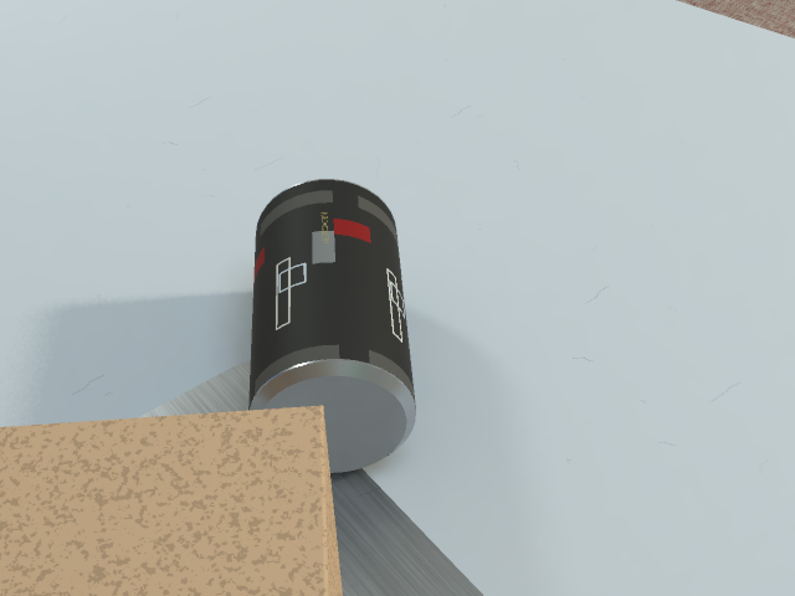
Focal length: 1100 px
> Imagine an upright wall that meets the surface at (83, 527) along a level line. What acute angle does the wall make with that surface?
90 deg.
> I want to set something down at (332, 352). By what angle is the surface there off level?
3 deg.
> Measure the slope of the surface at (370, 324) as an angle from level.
32 deg.
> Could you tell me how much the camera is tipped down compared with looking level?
43 deg.
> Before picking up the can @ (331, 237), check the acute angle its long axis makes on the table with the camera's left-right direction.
86 deg.
